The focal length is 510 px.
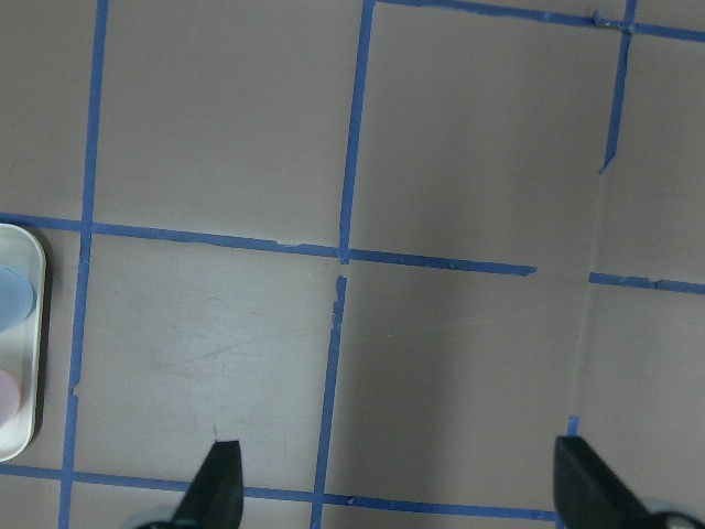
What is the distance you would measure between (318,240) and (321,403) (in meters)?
0.16

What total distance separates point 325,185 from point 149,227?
0.552ft

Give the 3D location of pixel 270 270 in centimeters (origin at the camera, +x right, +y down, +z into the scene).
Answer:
(-8.0, 0.4, 48.1)

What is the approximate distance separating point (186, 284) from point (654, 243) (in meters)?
0.45

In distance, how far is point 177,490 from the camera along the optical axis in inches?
19.41

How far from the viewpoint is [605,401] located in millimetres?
498

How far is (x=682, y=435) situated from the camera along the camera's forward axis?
1.650 ft

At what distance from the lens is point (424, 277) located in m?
0.48

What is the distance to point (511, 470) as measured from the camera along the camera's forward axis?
50.0 centimetres

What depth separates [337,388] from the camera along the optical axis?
490 millimetres

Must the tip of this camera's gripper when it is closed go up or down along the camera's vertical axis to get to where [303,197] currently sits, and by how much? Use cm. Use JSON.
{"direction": "up", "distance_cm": 12.2}

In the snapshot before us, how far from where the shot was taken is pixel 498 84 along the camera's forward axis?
475 mm

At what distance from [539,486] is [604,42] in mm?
429

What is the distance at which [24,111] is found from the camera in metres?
0.47

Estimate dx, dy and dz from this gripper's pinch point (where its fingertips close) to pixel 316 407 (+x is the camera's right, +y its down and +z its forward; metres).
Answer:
(-0.050, 0.078, 0.331)

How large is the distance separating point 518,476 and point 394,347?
178 millimetres

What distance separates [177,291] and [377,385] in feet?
0.68

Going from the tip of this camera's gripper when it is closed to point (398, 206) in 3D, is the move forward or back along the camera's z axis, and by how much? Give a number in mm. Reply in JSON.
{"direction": "forward", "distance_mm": 320}

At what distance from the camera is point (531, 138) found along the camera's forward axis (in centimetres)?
47.9

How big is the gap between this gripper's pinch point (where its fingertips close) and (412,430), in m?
0.35

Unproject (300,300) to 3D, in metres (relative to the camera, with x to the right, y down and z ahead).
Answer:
(-0.052, 0.032, 0.483)

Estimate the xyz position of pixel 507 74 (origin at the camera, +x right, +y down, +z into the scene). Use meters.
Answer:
(0.141, -0.179, 0.475)
